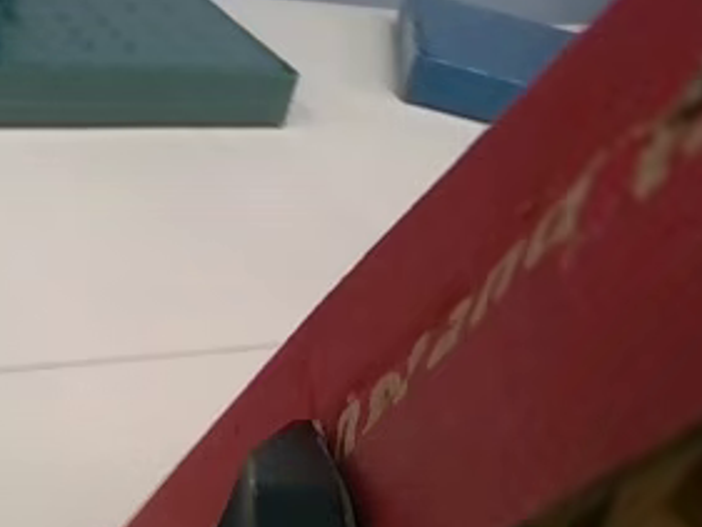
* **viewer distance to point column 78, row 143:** 18.0 in.
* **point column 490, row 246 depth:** 3.1 in.
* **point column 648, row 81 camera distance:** 2.8 in.
